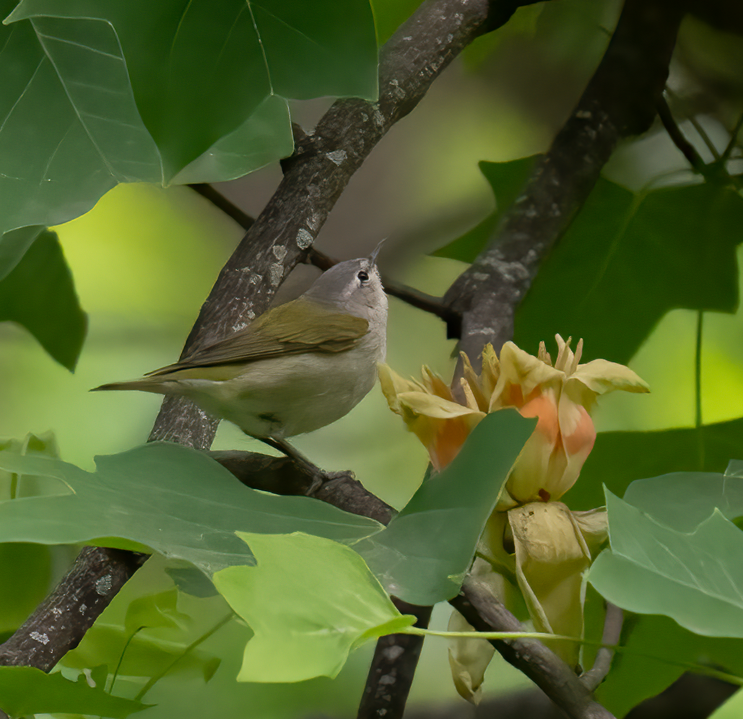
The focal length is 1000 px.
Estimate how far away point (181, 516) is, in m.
0.276
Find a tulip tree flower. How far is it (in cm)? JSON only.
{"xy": [531, 480], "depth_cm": 28.5}
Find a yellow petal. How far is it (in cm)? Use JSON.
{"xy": [551, 570], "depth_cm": 27.9}
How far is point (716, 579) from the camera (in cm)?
24.2
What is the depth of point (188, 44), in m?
0.318
